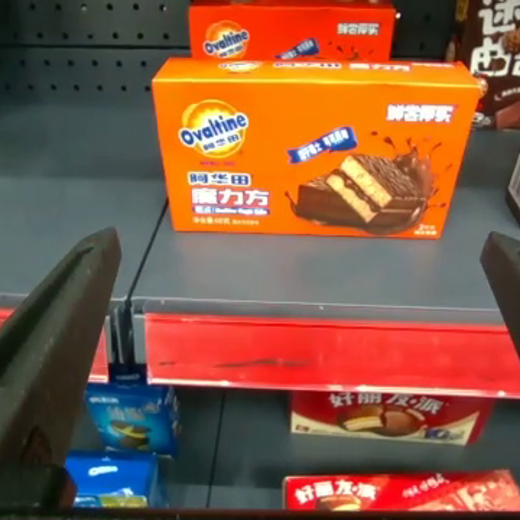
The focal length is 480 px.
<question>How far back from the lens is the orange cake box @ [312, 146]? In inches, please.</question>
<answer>Approx. 10.1 inches.</answer>
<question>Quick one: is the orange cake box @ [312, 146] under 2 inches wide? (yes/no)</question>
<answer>No.</answer>
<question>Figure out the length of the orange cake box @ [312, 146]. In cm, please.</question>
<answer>Approx. 16.5 centimetres.</answer>
